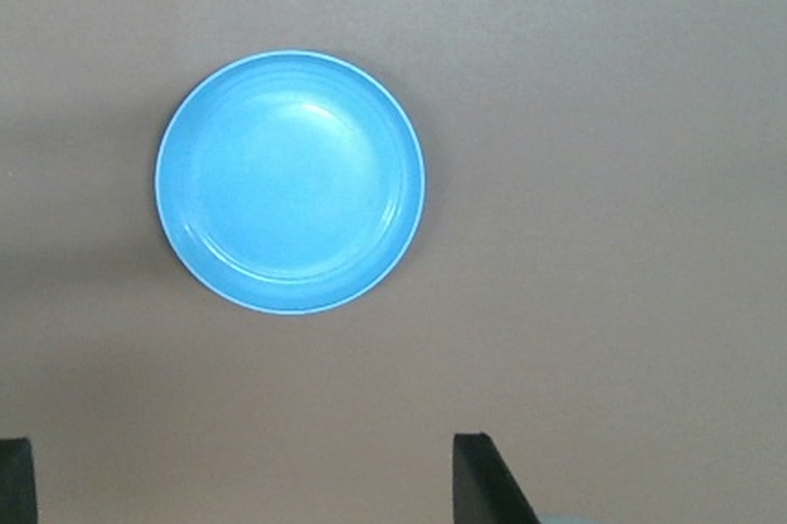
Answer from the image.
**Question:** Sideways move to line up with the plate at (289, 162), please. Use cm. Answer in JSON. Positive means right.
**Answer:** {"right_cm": 1.3}

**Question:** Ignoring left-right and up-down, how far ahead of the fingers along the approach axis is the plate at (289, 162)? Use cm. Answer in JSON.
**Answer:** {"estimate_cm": 37.7}

